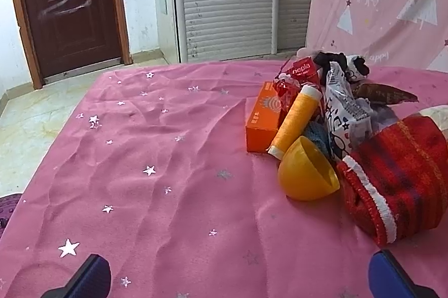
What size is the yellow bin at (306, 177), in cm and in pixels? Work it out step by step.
Actual span ≈ 3.7 cm
Opposite edges: (287, 150), (322, 197)
Span in pixels = √((322 - 287)² + (197 - 150)²) = 59 px
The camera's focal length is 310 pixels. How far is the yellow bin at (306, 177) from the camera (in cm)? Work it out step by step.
Depth = focal length · actual span / span in pixels = 310 · 3.7 / 59 = 19.4 cm
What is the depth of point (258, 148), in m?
0.245
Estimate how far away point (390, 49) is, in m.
1.271
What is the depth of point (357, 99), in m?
0.218
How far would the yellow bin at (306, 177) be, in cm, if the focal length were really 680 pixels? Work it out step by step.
Depth = focal length · actual span / span in pixels = 680 · 3.7 / 59 = 42.6 cm
